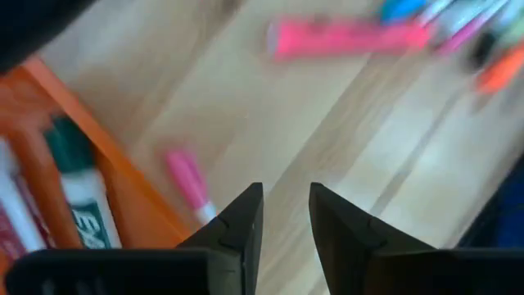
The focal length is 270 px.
Say how the jaws should travel, in their own frame, to arrive at the dark green cap seen at <66, 138>.
Options: 10.0 centimetres right / 1.9 centimetres up / 1.8 centimetres forward | 10.0 centimetres left / 1.9 centimetres up / 1.8 centimetres forward
Answer:
10.0 centimetres left / 1.9 centimetres up / 1.8 centimetres forward
What is the fingertip distance to the pink marker seen at <186, 174>?
Options: 14.0 centimetres | 3.0 centimetres | 6.5 centimetres
Answer:
6.5 centimetres
